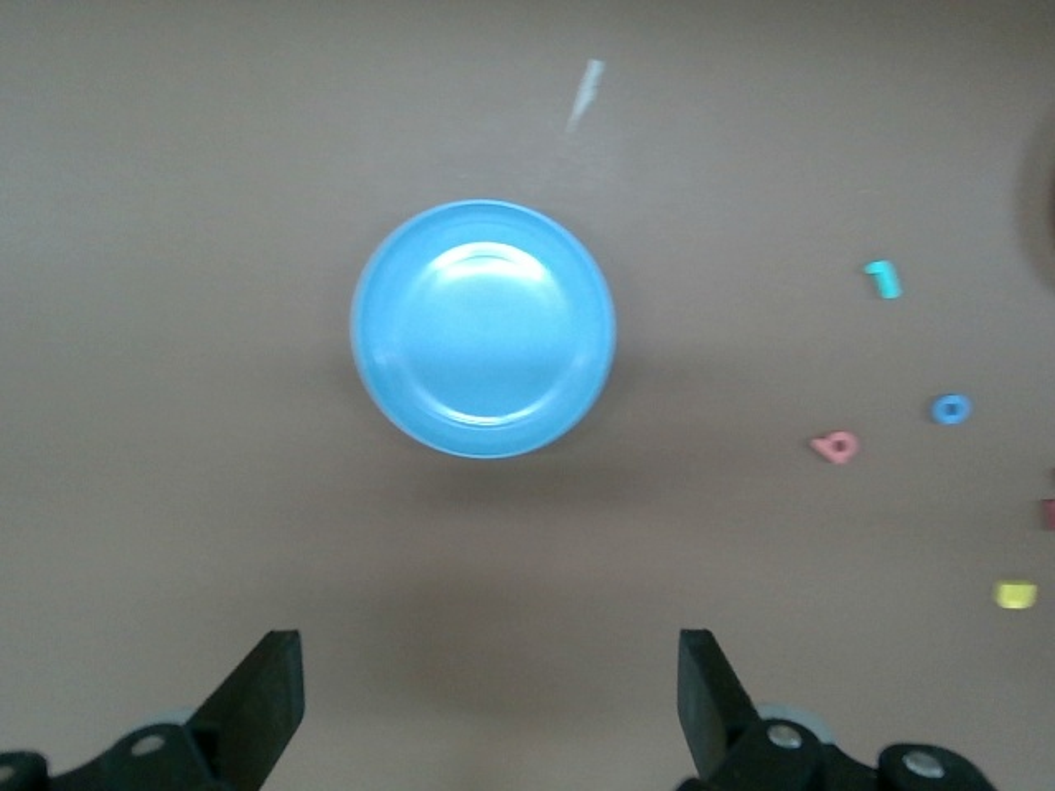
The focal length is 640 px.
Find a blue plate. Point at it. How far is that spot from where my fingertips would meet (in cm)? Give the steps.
Where the fingertips would meet: at (492, 644), depth: about 16.4 cm
Blue plate: at (485, 327), depth: about 50.8 cm
Ahead = object depth - fingertip depth = 50.8 - 16.4 = 34.4 cm
Right of the fingertips: about -2.7 cm
Down from the fingertips: about -12.2 cm
Straight-line distance = sqrt(ahead^2 + right^2 + down^2) = sqrt(34.4^2 + (-2.7)^2 + (-12.2)^2) = 36.6 cm
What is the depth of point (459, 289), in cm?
50.2
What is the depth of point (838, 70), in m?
0.474
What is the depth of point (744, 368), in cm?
52.1
